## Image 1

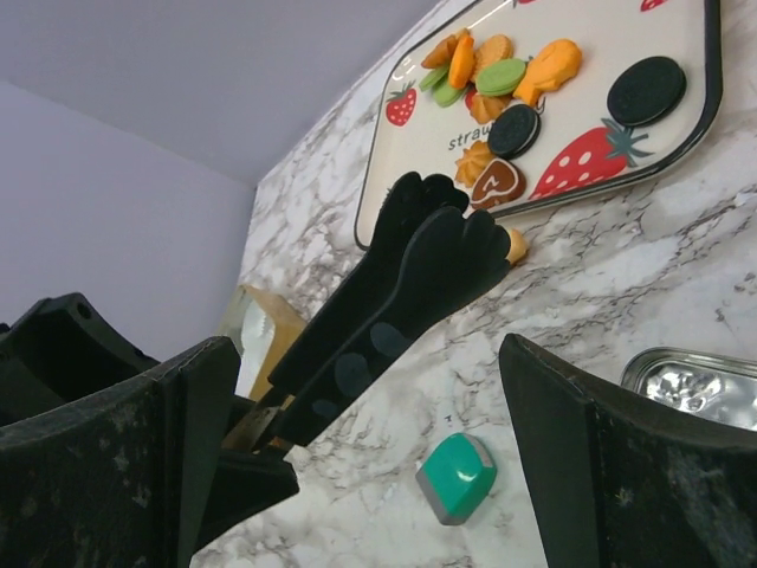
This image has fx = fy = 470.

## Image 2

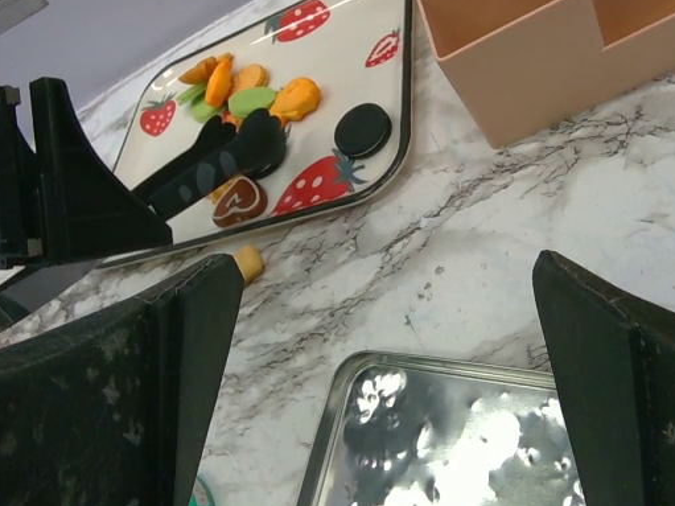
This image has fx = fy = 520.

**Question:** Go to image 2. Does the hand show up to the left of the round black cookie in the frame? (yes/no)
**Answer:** No

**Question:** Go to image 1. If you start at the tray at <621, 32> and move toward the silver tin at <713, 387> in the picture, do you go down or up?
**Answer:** Down

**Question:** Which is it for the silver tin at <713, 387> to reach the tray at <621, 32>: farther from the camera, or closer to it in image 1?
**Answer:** Farther

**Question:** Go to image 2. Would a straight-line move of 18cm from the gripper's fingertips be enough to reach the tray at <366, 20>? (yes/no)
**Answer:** No

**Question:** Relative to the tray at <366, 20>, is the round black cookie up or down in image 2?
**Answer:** Down

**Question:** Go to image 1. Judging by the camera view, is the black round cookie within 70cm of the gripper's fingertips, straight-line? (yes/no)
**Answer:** Yes

